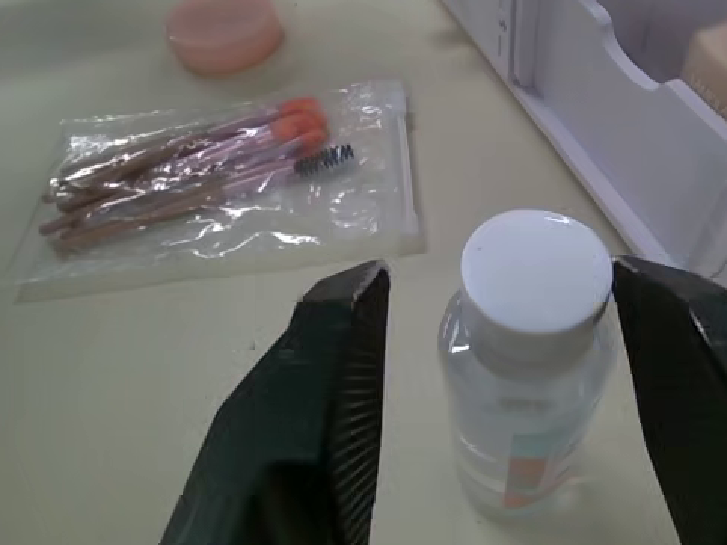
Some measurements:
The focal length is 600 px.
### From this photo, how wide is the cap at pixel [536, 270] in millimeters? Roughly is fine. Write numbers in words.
Twenty-three millimetres

